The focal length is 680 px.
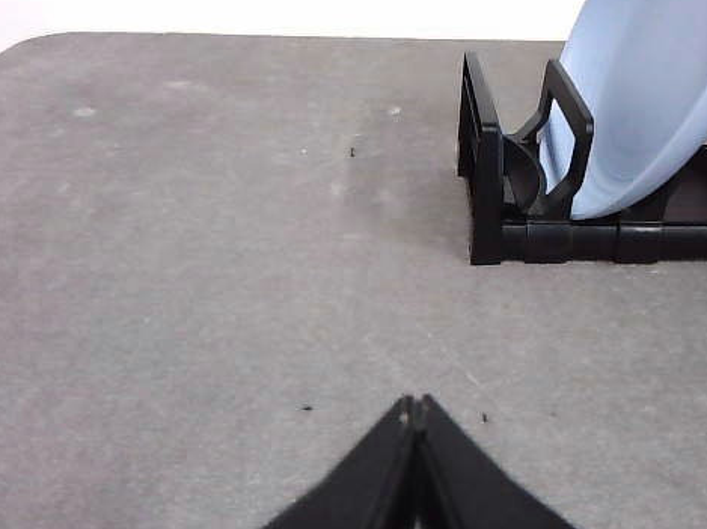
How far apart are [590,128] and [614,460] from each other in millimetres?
162

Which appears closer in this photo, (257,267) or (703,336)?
(703,336)

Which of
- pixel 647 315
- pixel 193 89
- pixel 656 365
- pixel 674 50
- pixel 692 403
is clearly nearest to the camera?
pixel 692 403

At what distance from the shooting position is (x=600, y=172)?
1.136 feet

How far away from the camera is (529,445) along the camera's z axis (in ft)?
0.861

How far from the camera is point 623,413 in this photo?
0.896ft

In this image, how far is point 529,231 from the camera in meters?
0.357

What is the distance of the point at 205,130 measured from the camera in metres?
0.521

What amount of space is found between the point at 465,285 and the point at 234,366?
123 millimetres

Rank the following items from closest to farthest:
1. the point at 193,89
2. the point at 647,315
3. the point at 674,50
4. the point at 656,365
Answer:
the point at 656,365 → the point at 647,315 → the point at 674,50 → the point at 193,89

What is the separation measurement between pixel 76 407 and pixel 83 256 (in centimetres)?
11.7

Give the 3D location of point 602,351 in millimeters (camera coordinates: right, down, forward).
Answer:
(114, 40, 304)

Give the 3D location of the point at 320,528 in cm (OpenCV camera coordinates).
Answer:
(-0.4, 3.2, 8.2)

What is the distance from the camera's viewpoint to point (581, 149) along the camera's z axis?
33.9 centimetres

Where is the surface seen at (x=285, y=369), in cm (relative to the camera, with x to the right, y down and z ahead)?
(-3.0, 4.7, 30.4)

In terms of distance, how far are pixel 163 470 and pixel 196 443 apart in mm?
16

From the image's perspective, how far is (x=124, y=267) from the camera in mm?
375

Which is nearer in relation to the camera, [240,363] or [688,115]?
[688,115]

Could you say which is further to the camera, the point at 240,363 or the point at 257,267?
the point at 257,267

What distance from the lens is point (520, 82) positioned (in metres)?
0.593

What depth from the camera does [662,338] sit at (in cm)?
31.0

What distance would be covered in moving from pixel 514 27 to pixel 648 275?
424mm

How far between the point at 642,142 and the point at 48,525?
307 millimetres
